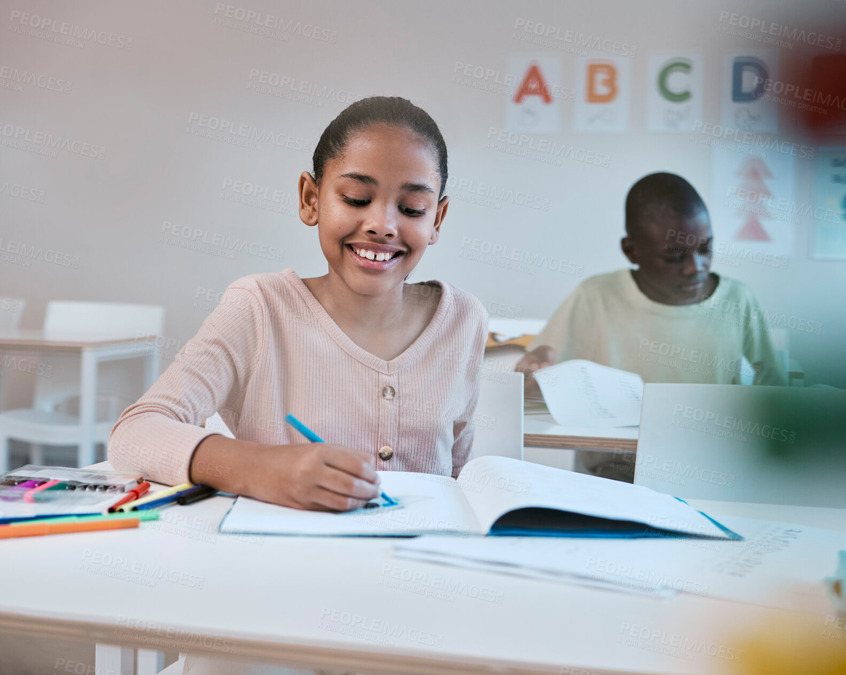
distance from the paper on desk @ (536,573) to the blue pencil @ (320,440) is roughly 0.236 metres
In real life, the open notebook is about 0.409 metres long.
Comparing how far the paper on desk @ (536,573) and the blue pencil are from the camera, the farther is the blue pencil.
